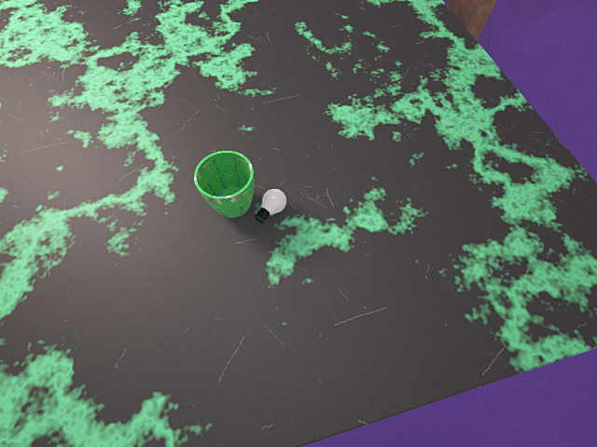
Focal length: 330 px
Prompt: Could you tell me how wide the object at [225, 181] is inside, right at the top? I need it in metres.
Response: 0.059 m

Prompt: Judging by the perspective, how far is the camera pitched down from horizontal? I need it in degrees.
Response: 62°

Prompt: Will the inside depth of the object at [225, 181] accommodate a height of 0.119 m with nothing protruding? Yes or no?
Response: No

